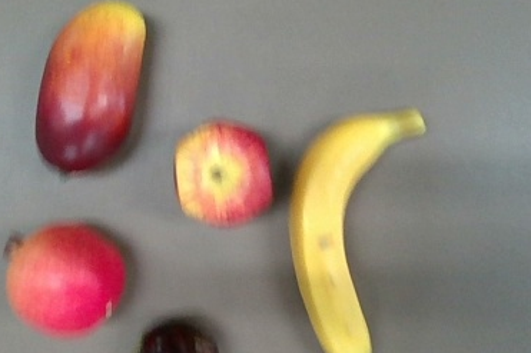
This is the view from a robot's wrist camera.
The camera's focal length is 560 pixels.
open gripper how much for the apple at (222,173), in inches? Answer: Around 2.4 in across.
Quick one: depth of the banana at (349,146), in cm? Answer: It's 37.7 cm away.
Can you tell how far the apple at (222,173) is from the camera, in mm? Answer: The camera is 354 mm from the apple at (222,173).
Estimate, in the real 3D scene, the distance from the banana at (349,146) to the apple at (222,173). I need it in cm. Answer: roughly 9.2 cm
